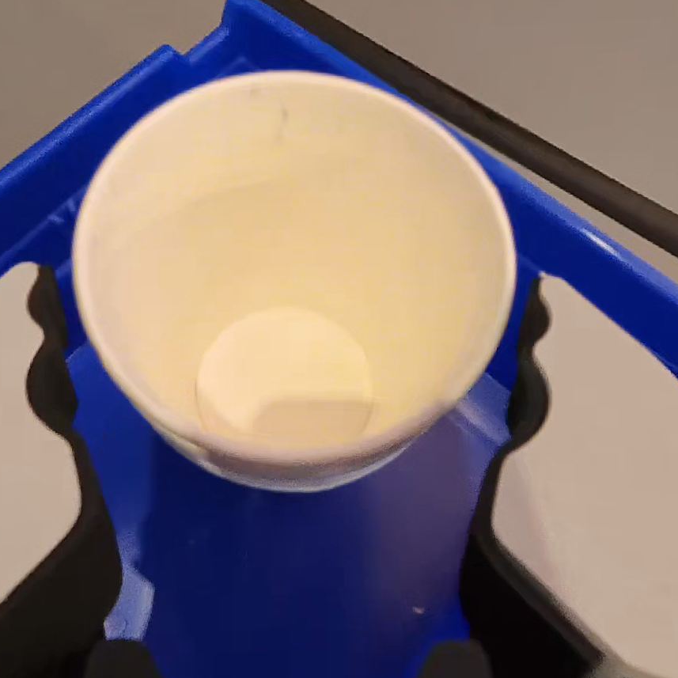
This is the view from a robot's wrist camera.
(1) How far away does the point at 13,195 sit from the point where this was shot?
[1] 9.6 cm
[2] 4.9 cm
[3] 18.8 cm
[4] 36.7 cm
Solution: [3] 18.8 cm
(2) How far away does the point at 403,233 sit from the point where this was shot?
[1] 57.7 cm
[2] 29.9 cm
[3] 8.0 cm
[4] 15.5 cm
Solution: [4] 15.5 cm
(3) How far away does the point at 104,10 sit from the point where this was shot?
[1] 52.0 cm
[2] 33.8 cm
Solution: [2] 33.8 cm
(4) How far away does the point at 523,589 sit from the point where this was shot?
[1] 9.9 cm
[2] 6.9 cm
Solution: [2] 6.9 cm
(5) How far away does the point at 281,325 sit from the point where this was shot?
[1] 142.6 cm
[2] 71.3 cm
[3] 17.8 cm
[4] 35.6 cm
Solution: [3] 17.8 cm
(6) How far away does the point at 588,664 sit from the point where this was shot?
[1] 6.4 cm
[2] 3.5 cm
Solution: [1] 6.4 cm
